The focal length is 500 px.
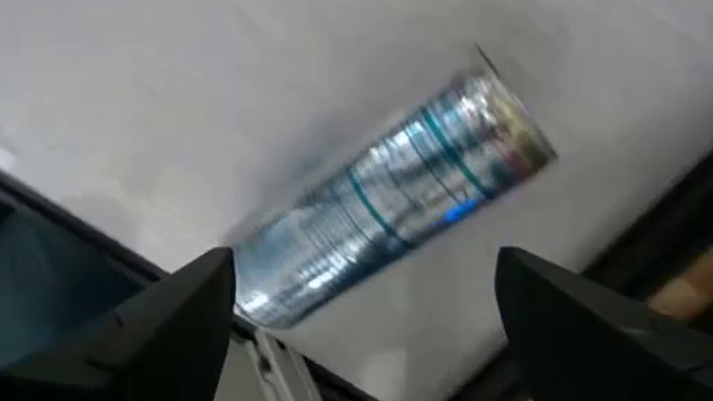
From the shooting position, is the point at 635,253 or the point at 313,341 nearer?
the point at 635,253

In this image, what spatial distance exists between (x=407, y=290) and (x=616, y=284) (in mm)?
93

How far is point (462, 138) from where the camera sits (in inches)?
6.80

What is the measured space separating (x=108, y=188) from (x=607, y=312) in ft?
0.821

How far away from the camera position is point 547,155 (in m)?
0.171

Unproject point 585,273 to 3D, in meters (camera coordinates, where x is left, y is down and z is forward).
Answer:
(-0.104, 0.033, 0.234)

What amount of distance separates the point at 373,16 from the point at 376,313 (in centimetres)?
14.9

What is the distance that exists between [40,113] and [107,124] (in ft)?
0.125

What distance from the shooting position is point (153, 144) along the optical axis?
0.242 m

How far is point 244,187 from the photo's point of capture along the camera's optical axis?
0.245m

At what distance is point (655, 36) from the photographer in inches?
7.46

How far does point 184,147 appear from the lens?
0.788 ft

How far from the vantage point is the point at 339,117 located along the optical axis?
222 millimetres

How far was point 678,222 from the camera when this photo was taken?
0.207 meters

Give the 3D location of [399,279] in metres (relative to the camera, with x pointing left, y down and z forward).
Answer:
(-0.021, 0.040, 0.254)

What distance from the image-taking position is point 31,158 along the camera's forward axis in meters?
0.257

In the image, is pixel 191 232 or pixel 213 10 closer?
pixel 213 10

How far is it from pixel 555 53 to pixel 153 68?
6.87 inches

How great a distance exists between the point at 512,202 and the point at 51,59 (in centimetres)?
22.9

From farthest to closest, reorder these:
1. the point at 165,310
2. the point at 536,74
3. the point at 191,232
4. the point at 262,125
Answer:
the point at 191,232, the point at 262,125, the point at 536,74, the point at 165,310

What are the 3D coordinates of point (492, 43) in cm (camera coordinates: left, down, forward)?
(-5.3, -6.2, 19.9)

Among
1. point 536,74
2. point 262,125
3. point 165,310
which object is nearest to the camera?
point 165,310

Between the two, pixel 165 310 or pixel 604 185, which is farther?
pixel 604 185
